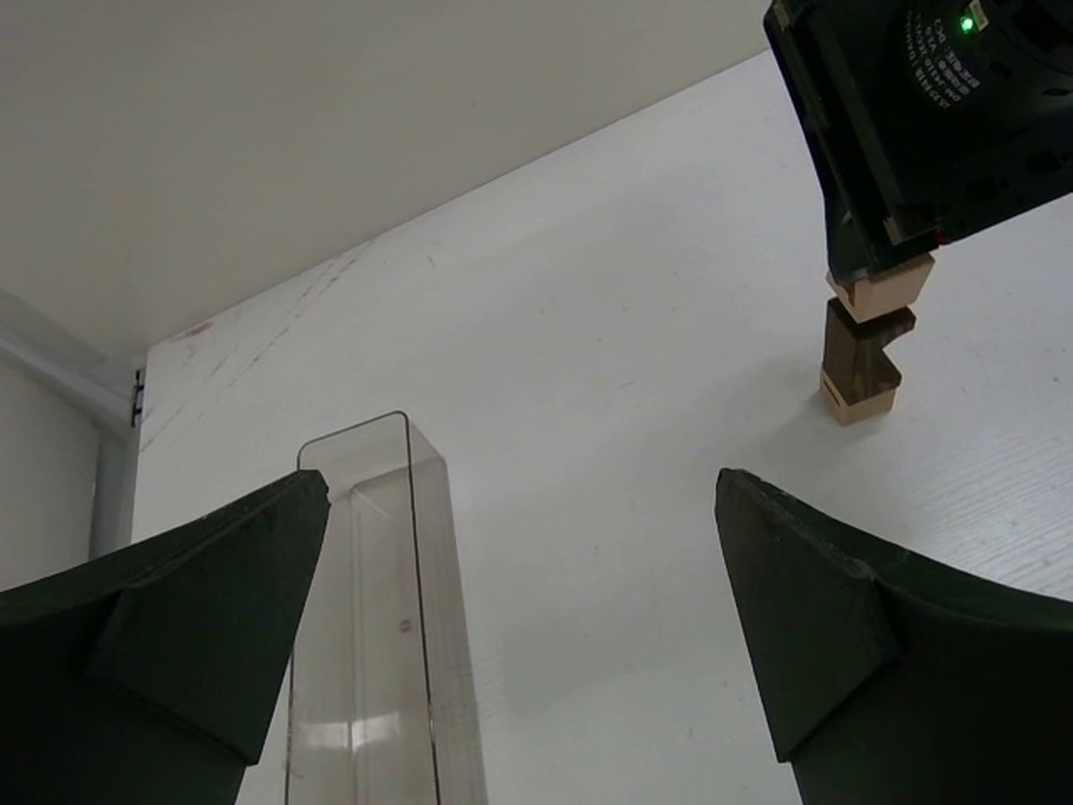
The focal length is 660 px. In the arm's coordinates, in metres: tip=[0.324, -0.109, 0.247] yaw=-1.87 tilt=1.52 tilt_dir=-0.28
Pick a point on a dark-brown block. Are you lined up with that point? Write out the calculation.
Dark-brown block: at (859, 386)
Where the gripper would land if it went straight down: (669, 703)
Gap right in the picture: about 0.124 m
Gap up in the picture: about 0.135 m
Picture right, in the arm's axes = (cos(yaw), sin(yaw)) = (cos(-1.87), sin(-1.87)) = (-0.295, -0.956)
Picture up, in the arm's axes = (-sin(yaw), cos(yaw)) = (0.956, -0.295)
Move = gap right * picture right + gap up * picture up = 0.124 * (-0.295, -0.956) + 0.135 * (0.956, -0.295) = (0.092, -0.158) m
New position = tip + move = (0.324, -0.109) + (0.092, -0.158) = (0.416, -0.267) m
Distance to move = sqrt(0.092^2 + (-0.158)^2) = 0.183 m
Lined up (within 0.02 m)? 0.183 >= 0.02, so no
